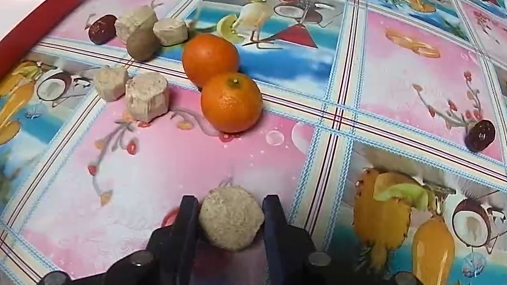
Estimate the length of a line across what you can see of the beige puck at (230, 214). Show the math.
Physical size ~ 2.7 cm
Edge pixels: (214, 246), (244, 189)
Apparent size = sqrt((244 - 214)**2 + (246 - 189)**2) = 64 px
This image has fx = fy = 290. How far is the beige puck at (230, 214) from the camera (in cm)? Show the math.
Depth = focal length * physical size / apparent size = 290 * 2.7 / 64 = 12.2 cm
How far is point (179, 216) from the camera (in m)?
0.105
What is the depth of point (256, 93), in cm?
14.5
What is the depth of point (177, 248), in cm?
8.7
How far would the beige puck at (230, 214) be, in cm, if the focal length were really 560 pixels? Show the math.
Depth = focal length * physical size / apparent size = 560 * 2.7 / 64 = 23.6 cm
